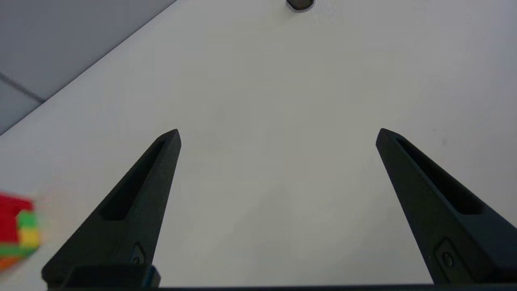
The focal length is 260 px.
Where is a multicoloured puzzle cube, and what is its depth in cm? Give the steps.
Location: (16, 226)
Endpoints: (19, 197), (19, 260)
Size in the image = 260 − 197 = 63 px
Actual size ≈ 6.5 cm
Distance = focal length × actual size / size in the image = 260 × 6.5 / 63 = 26.8 cm
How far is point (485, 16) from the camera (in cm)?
28.4
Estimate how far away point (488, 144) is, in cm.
22.6
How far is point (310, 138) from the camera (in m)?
0.260
